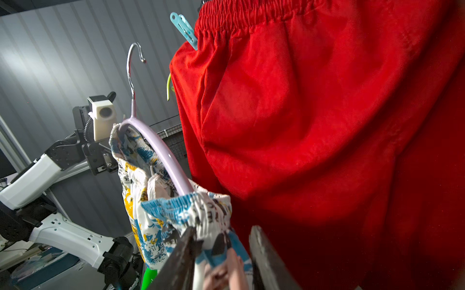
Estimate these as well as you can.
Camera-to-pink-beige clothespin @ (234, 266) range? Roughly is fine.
Roughly 8 cm

